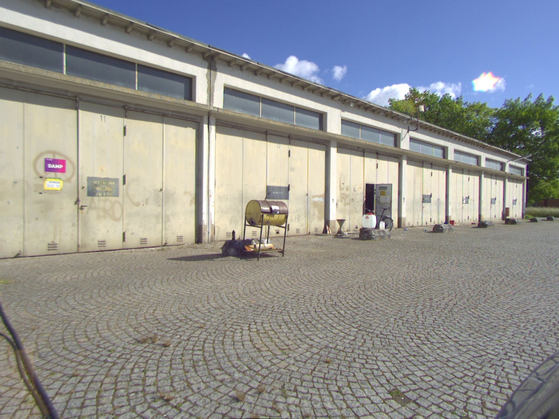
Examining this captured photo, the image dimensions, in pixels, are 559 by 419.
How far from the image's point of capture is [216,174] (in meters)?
10.7

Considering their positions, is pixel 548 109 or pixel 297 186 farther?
pixel 548 109

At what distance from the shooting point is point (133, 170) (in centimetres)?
892

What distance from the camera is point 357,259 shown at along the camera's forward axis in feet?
27.5

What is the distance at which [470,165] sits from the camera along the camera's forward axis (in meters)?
24.7

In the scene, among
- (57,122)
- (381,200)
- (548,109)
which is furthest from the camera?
(548,109)

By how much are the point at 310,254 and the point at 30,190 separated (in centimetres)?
662

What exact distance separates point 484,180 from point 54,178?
2792 centimetres

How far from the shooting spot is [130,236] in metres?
8.92

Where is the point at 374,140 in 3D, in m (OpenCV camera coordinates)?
(4.55, -3.17, 16.90)

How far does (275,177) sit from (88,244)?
646 centimetres

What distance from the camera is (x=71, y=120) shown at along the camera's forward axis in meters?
7.88

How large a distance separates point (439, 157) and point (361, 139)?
7.93 metres

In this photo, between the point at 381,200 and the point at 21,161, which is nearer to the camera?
the point at 21,161

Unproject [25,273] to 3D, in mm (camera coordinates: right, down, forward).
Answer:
(-4507, 1096, 5922)

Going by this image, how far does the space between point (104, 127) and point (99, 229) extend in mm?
2460

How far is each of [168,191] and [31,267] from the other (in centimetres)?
395

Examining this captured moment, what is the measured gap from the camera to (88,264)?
22.5ft

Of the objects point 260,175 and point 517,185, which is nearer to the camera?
point 260,175

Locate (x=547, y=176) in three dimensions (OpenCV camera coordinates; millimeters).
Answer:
(29184, -3450, 39605)

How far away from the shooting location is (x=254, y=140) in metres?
11.7

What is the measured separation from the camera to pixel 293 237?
12.7m

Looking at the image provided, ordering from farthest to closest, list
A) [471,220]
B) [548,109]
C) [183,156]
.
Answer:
[548,109] > [471,220] > [183,156]
